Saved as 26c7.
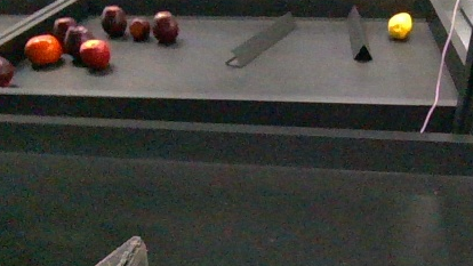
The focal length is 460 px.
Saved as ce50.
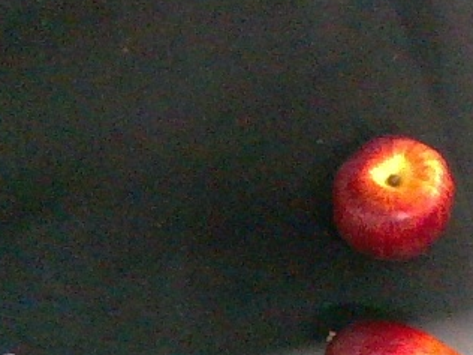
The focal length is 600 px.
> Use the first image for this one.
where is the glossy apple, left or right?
left
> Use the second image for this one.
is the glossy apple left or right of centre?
right
